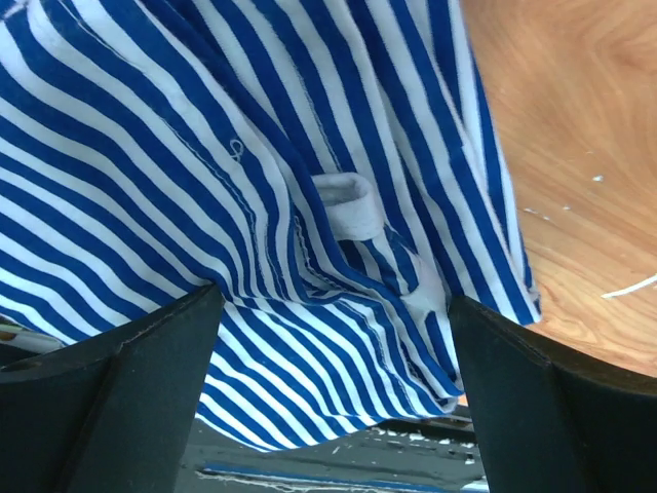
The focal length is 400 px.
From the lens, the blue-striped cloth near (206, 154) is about 11 cm away.
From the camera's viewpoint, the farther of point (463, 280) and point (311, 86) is point (463, 280).
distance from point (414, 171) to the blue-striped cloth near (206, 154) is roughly 6 cm
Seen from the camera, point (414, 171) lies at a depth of 12 cm.
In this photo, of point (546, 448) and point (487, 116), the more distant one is point (487, 116).
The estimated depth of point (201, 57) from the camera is 10 cm.
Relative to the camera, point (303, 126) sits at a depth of 11 cm.
